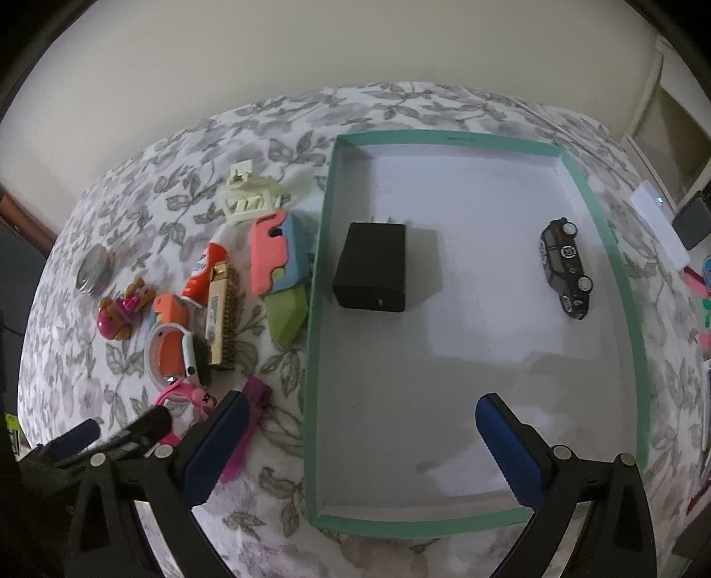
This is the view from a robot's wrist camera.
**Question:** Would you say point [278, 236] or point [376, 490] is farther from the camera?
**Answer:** point [278, 236]

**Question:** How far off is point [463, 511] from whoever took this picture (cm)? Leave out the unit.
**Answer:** 12.5

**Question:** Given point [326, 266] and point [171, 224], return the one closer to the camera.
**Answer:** point [326, 266]

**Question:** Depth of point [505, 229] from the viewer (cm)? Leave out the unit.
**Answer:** 18.8

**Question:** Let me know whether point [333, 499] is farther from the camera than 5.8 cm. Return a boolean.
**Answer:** True

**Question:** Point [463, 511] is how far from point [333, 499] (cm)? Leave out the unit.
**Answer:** 8.1

